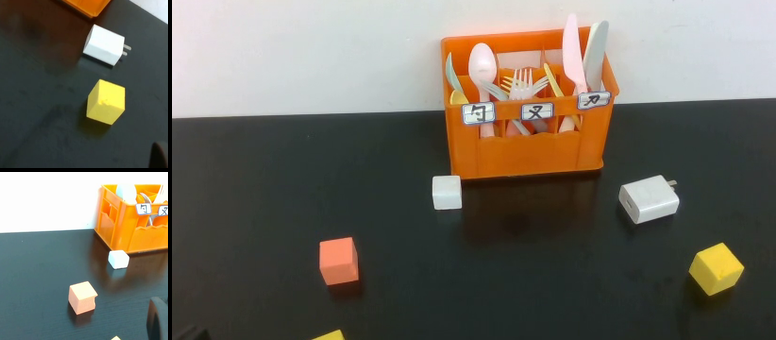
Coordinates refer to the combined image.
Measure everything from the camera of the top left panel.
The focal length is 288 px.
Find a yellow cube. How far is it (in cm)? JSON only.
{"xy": [106, 101], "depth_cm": 34.0}
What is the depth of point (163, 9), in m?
0.580
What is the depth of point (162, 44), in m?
0.528
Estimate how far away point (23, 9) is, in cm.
45.2
